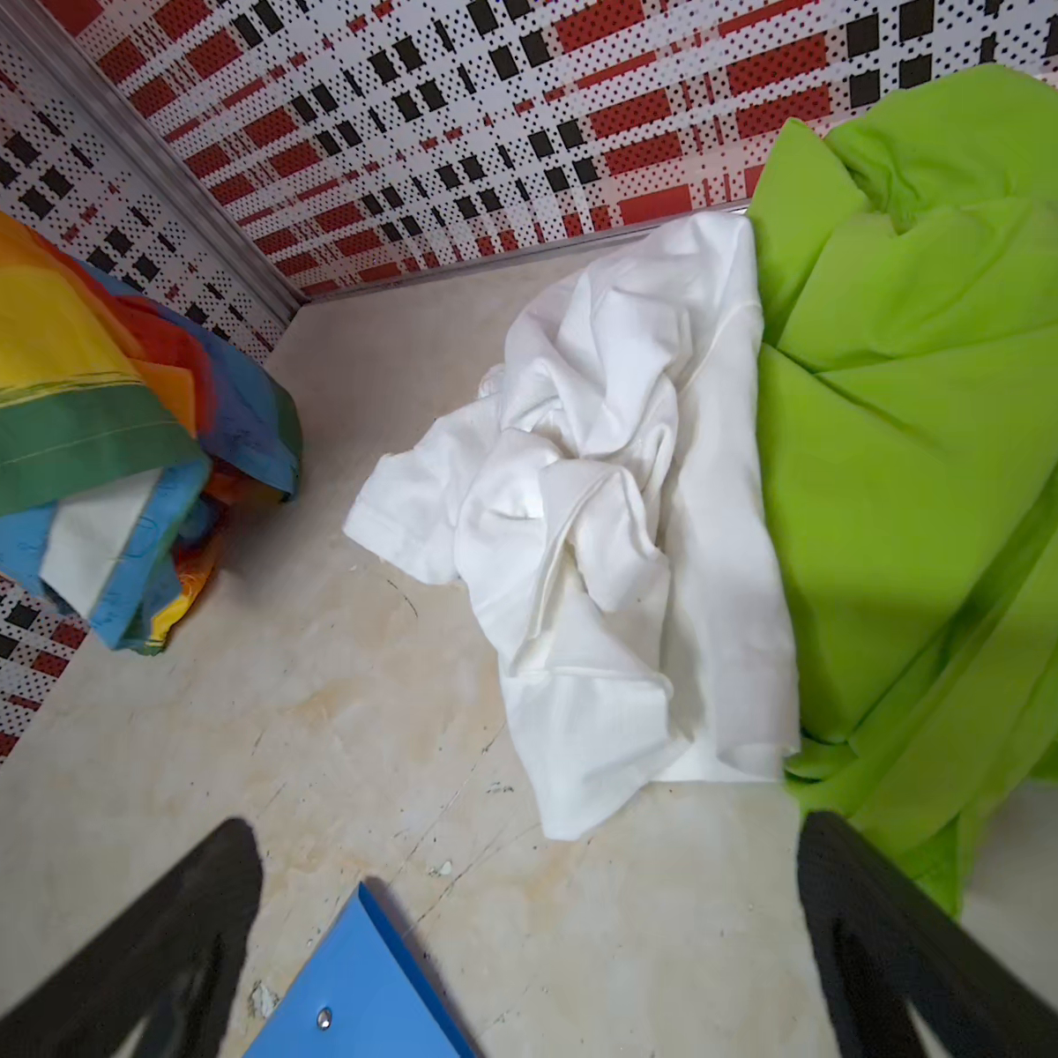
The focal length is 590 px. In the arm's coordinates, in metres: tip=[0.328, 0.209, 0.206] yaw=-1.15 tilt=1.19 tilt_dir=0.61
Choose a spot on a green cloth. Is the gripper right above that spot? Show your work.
Green cloth: at (1003, 391)
Spot straight below the gripper: (743, 956)
Offset right in the image ~ 0.128 m
Offset up in the image ~ 0.121 m
Image right, in the arm's axes = (cos(yaw), sin(yaw)) = (cos(-1.15), sin(-1.15)) = (0.408, -0.913)
Image up, in the arm's axes = (-sin(yaw), cos(yaw)) = (0.913, 0.408)
Move = offset right * image right + offset up * image up = 0.128 * (0.408, -0.913) + 0.121 * (0.913, 0.408) = (0.163, -0.067) m
New position = tip + move = (0.328, 0.209) + (0.163, -0.067) = (0.491, 0.142) m
Distance to move = sqrt(0.163**2 + (-0.067)**2) = 0.176 m
Lined up (within 0.02 m)? 0.176 >= 0.02, so no
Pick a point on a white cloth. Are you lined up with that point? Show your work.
White cloth: at (574, 494)
Spot straight below the gripper: (743, 956)
Offset right in the image ~ -0.016 m
Offset up in the image ~ 0.141 m
Image right, in the arm's axes = (cos(yaw), sin(yaw)) = (cos(-1.15), sin(-1.15)) = (0.408, -0.913)
Image up, in the arm's axes = (-sin(yaw), cos(yaw)) = (0.913, 0.408)
Move = offset right * image right + offset up * image up = -0.016 * (0.408, -0.913) + 0.141 * (0.913, 0.408) = (0.122, 0.072) m
New position = tip + move = (0.328, 0.209) + (0.122, 0.072) = (0.450, 0.281) m
Distance to move = sqrt(0.122**2 + 0.072**2) = 0.142 m
Lined up (within 0.02 m)? 0.142 >= 0.02, so no
